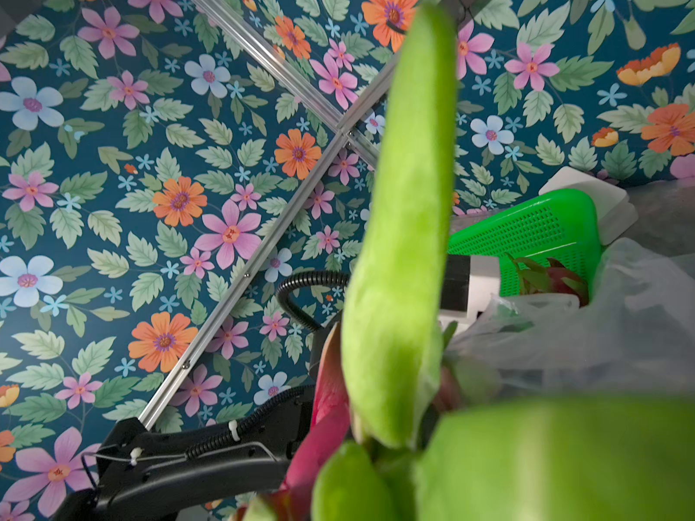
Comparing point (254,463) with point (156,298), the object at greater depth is point (156,298).
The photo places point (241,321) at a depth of 0.751 meters.
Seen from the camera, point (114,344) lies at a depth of 0.663 meters.
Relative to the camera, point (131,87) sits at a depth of 0.652 meters.
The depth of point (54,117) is 0.617 meters.
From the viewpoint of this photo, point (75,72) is 0.623 meters away.
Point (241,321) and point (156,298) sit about 0.176 meters from each other.
